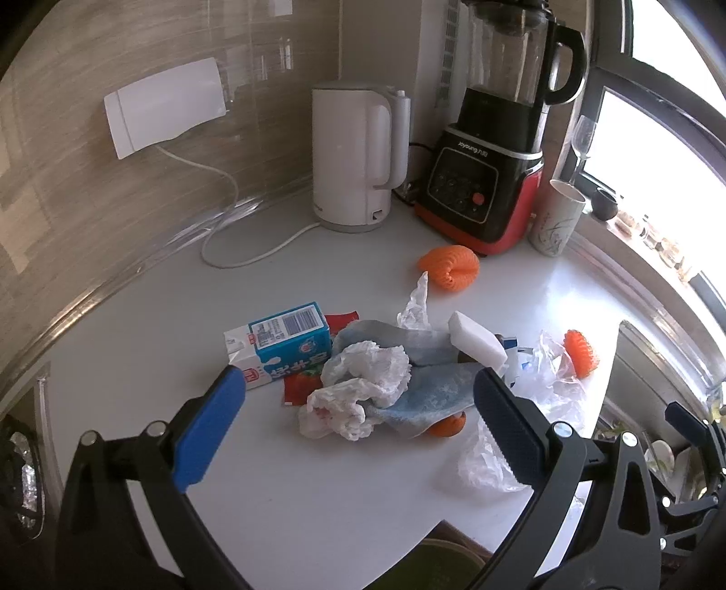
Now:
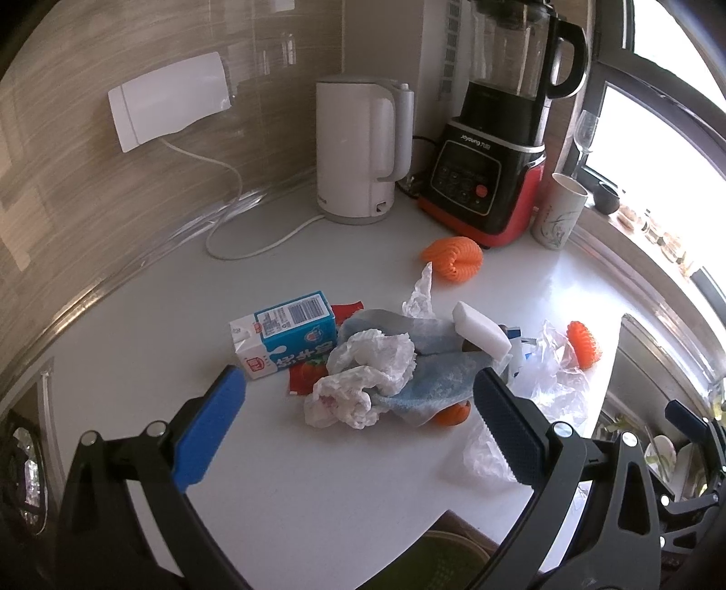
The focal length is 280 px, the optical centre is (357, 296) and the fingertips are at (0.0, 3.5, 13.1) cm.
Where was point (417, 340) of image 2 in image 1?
[412, 351]
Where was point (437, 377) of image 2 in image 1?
[432, 389]
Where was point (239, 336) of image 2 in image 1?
[233, 346]
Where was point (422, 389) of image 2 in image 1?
[417, 400]
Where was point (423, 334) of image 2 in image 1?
[418, 346]
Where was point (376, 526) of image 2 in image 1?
[371, 535]
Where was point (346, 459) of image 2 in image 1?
[341, 469]
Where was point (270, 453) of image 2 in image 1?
[265, 462]
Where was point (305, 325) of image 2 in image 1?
[299, 337]
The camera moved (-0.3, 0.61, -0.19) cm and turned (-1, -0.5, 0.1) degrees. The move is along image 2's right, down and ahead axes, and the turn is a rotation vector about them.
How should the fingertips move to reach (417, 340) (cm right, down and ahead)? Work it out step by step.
Match in image 1: (412, 351)
Lens distortion: small
Without the rotation = (412, 351) rotated by (1, 0.5, -0.1) degrees = (414, 346)
Parallax in y = 346 - 340 = 6 px, too small to triangulate
Depth by eye ≈ 27.2 cm
Right of the camera ≈ 6.0 cm
Down from the camera ≈ 4.3 cm
From the fingertips = (right, down, depth) - fingertips = (6.0, 4.3, 27.2) - (0.0, 3.5, 13.1) = (6.0, 0.8, 14.1) cm
Between the fingers? no
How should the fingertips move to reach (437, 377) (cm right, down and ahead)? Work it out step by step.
Match in image 1: (432, 389)
Lens distortion: small
Without the rotation = (432, 389) rotated by (1, 0.5, -0.1) degrees = (434, 384)
Parallax in y = 384 - 377 = 7 px, too small to triangulate
Depth by eye ≈ 26.2 cm
Right of the camera ≈ 7.9 cm
Down from the camera ≈ 8.1 cm
From the fingertips = (right, down, depth) - fingertips = (7.9, 8.1, 26.2) - (0.0, 3.5, 13.1) = (7.9, 4.6, 13.1) cm
Between the fingers? no
